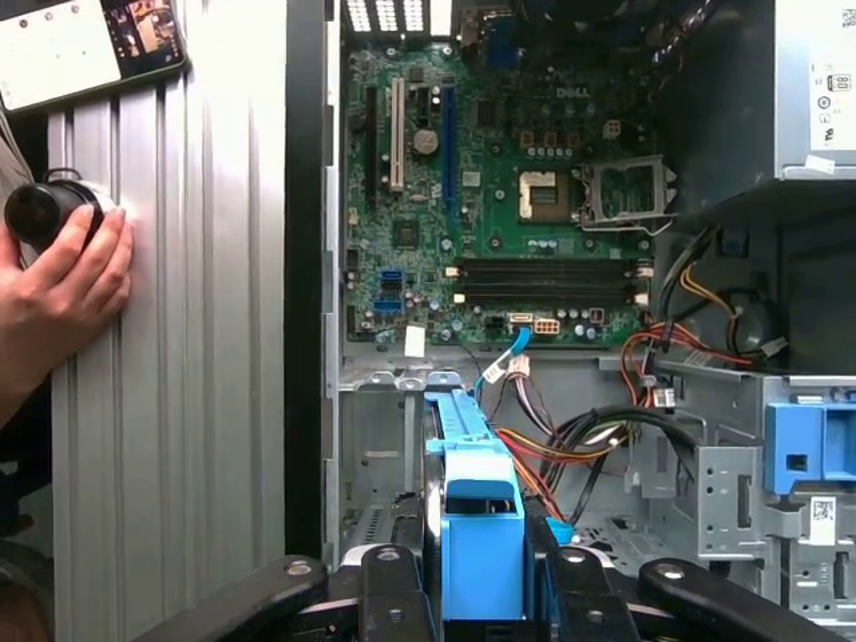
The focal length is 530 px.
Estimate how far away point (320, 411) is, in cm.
26.9
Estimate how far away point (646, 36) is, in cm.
38.4
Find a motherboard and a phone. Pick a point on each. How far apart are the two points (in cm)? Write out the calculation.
Motherboard: at (506, 186), depth ≈ 42.4 cm
Phone: at (84, 47), depth ≈ 43.7 cm
Offset across the image ≈ 37.0 cm
Depth offset = 43.7 − 42.4 = 1.3 cm
Straight-line distance = √(offset across the image² + depth offset²) = √(37.0² + 1.3²) = 37.0 cm
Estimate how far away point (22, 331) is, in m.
0.40
